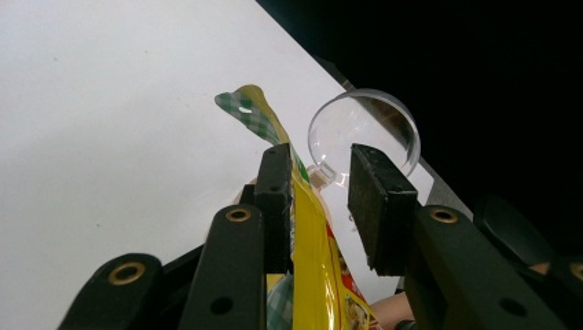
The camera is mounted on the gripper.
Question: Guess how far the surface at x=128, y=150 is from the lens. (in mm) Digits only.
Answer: 277

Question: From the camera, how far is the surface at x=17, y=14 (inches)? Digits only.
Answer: 11.1

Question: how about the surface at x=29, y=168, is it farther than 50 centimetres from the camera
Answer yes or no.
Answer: No

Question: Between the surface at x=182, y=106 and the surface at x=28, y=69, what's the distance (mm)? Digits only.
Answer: 133

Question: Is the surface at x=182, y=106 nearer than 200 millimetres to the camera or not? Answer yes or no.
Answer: No

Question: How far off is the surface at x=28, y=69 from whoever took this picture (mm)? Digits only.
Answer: 266

